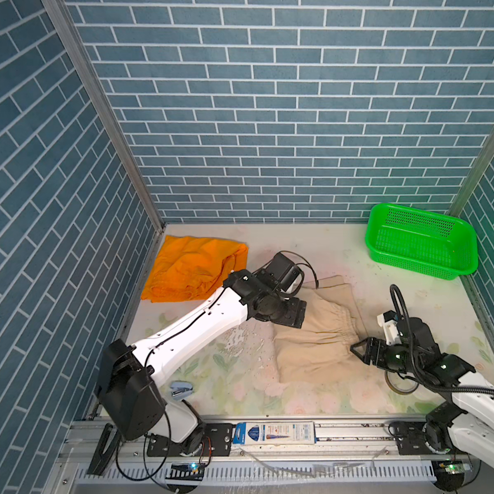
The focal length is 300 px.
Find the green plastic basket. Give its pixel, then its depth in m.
(430, 244), 1.180 m
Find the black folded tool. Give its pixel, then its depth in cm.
(100, 461), 70.4 cm
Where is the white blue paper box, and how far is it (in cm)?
(244, 433), 75.3 cm
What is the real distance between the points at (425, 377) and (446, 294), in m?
0.523
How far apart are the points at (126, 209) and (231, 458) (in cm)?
84.9
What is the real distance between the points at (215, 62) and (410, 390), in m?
1.038
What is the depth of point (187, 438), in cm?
63.5
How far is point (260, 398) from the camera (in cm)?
82.4
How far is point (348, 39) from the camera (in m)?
0.781
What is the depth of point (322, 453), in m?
0.744
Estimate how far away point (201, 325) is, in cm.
48.2
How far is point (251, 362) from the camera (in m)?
0.882
